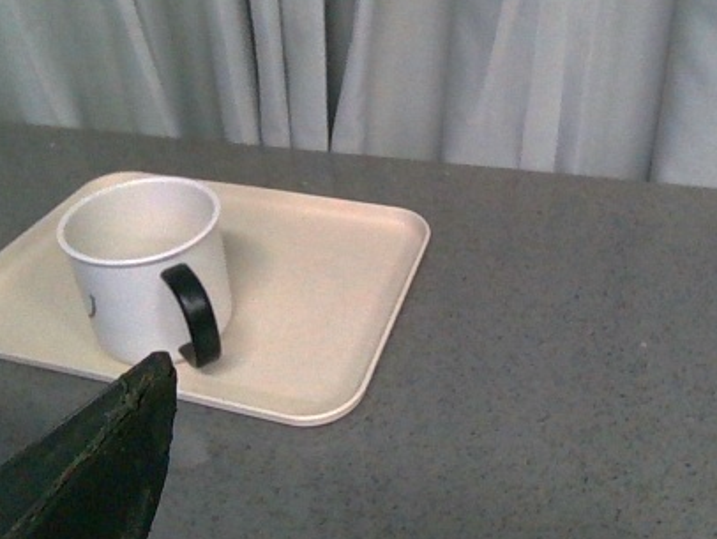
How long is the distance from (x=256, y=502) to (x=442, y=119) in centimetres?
39.6

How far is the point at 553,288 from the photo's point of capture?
49.7cm

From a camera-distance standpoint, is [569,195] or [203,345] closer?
[203,345]

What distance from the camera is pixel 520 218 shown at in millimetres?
577

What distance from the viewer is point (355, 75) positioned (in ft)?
2.063

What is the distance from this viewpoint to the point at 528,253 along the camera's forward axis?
533mm

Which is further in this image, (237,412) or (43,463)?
(237,412)

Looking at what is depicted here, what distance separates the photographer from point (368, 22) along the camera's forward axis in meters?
0.590

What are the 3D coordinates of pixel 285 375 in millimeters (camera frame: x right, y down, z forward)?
(-44, 65, 443)

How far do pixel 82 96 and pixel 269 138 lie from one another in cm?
21.9

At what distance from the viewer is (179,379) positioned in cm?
44.4

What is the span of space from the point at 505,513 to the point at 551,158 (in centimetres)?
36.2

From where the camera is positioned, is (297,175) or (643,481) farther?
(297,175)

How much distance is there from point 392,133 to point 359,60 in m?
0.084

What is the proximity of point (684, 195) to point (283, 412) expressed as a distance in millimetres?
399

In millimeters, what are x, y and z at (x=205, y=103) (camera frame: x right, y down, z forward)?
(-154, -169, 715)

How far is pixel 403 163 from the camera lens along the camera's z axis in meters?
0.666

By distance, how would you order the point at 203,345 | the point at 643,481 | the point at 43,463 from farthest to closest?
the point at 203,345 → the point at 643,481 → the point at 43,463

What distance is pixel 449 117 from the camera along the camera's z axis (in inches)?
24.74

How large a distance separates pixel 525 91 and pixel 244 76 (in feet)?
0.865

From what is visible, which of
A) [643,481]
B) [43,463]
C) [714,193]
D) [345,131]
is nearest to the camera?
[43,463]

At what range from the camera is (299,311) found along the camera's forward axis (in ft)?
1.615

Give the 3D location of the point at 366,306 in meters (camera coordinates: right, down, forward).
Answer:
(0.006, 0.025, 0.494)
